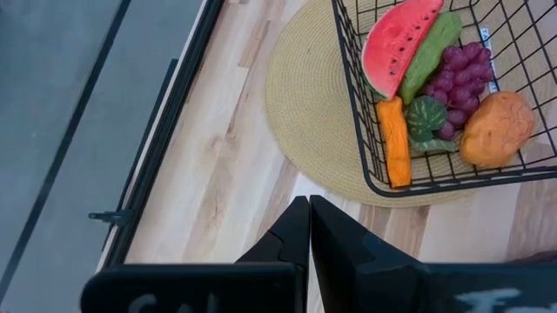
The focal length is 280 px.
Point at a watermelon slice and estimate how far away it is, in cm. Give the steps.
Location: (397, 34)
Edges: (373, 27), (415, 50)
Size in the image = √((415 - 373)² + (50 - 27)²) = 48 px
Real size ≈ 6.3 cm
Depth = focal length · real size / size in the image = 280 · 6.3 / 48 = 36.8 cm
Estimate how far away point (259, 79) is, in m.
0.452
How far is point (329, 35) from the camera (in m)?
0.437
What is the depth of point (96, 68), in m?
1.760
